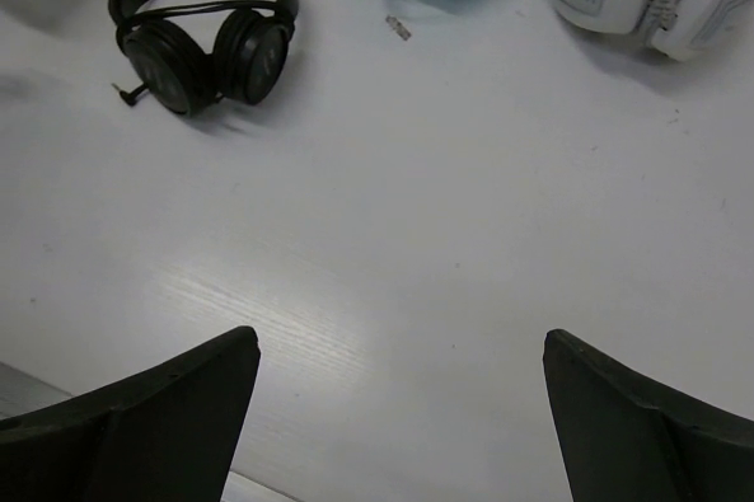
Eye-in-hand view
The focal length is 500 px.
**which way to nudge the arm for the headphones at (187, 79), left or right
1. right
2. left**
2. left

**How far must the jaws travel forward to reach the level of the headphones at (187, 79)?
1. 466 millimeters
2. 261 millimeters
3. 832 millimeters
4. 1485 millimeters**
2. 261 millimeters

